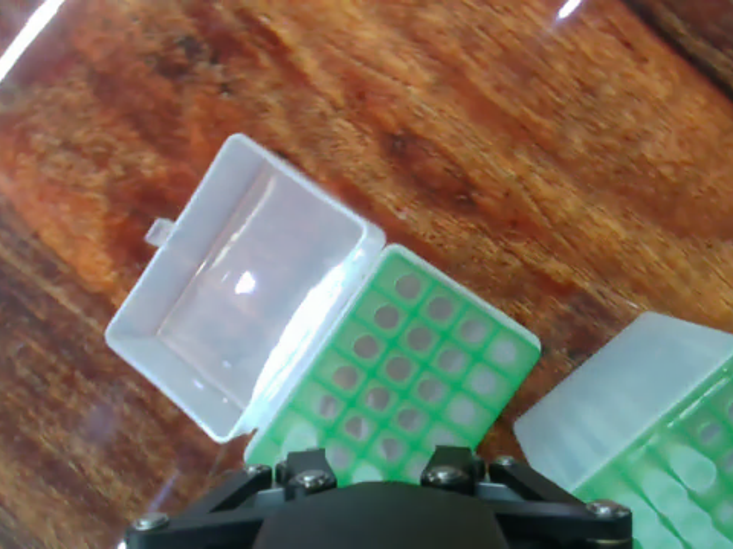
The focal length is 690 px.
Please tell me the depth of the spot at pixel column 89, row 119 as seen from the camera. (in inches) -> 16.9 inches
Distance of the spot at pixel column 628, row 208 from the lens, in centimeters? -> 43.2 centimeters
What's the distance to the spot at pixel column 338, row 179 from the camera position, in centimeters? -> 43.2 centimeters
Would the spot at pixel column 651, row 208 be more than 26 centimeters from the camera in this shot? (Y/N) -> Y
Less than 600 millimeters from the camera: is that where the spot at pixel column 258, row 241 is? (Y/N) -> Y
